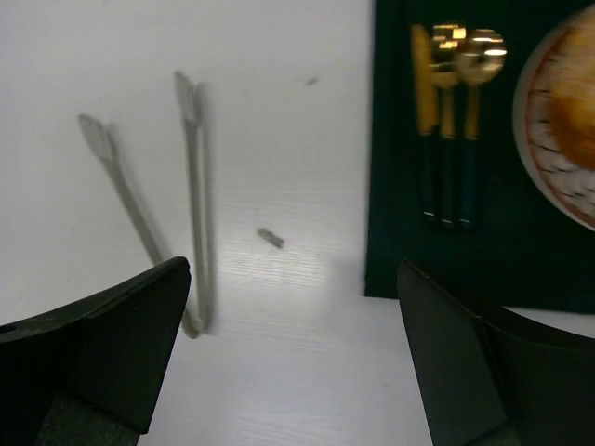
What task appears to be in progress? Arranging or tidying a table setting, it appears.
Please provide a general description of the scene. The photograph looks down on a white surface, with two dark gripper fingers visible at the lower edge. Two slender grey objects with flattened ends lie on the left, while a dark green mat on the right holds gold-toned cutlery with dark handles and part of a patterned plate bearing something orange-brown. A few small marks or scraps are also visible on the white surface.
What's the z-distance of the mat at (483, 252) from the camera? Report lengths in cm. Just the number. 31.0
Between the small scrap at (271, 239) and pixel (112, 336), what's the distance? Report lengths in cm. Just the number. 26.8
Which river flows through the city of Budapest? The Danube.
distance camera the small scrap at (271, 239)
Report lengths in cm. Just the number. 35.9
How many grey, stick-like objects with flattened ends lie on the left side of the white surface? There are two such objects on the left side.
